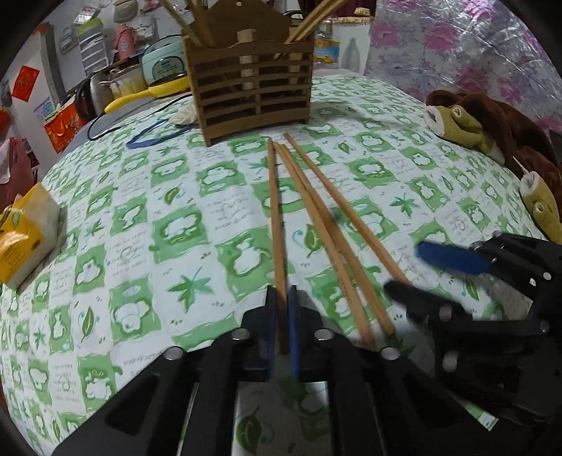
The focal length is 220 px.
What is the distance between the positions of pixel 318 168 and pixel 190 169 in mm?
128

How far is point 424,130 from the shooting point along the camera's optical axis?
0.277 m

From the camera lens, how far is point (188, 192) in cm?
17.8

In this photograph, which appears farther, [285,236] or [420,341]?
[285,236]

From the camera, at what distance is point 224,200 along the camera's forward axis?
0.565 ft

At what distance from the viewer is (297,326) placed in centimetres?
8.8

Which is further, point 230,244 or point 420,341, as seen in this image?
point 230,244

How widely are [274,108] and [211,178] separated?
12.5 cm

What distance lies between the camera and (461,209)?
16.9 centimetres

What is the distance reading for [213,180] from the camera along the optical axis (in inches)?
7.40

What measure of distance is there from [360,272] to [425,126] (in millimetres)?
350

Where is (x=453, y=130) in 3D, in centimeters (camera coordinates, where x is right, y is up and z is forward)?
(29.7, 18.9, 25.1)

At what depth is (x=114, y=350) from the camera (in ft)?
0.318

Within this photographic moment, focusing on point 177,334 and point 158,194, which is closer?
point 177,334

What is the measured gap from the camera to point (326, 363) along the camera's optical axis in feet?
0.227

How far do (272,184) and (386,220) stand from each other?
0.100 meters

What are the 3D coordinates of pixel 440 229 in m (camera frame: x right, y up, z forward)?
(0.141, 0.008, 0.155)

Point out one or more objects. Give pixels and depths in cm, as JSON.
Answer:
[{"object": "holder", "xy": [251, 88], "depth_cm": 19.8}]
